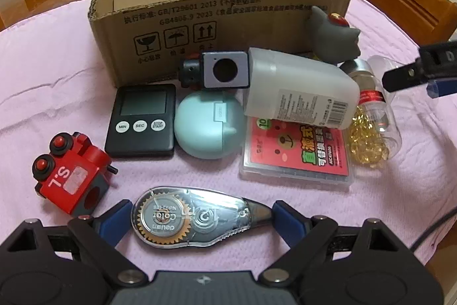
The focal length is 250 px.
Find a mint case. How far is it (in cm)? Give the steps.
Location: (209, 127)
Endpoints: (174, 124), (245, 125)
Size in pixels = √((245 - 174)² + (125 - 124)²) = 71 px
True size ≈ 5.1 cm
Distance = focal length × true size / size in pixels = 250 × 5.1 / 71 = 18.0 cm
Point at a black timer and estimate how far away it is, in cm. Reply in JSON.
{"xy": [142, 119], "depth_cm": 18.4}
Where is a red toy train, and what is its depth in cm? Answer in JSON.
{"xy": [73, 170], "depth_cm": 13.9}
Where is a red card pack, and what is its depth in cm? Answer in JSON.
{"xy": [297, 150], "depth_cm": 17.0}
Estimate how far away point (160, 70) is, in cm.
20.9
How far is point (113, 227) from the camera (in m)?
0.115
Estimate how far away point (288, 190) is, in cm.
16.4
